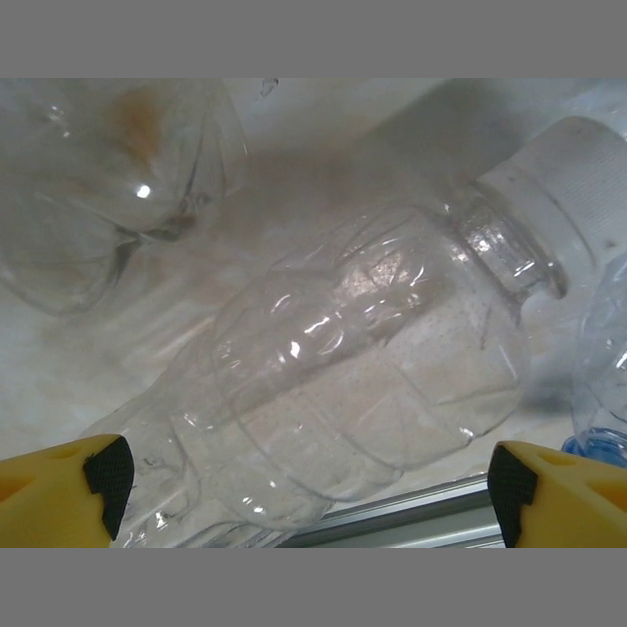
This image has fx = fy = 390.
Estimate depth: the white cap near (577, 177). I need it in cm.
7.3 centimeters.
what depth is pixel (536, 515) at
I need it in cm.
I'd say 7.6 centimeters.
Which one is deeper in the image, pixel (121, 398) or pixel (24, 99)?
It would be pixel (121, 398).
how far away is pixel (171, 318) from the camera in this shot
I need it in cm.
Its depth is about 13.6 centimeters.
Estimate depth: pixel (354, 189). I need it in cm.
I'd estimate 10.8 centimeters.
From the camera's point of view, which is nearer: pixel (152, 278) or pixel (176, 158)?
Looks like pixel (176, 158).
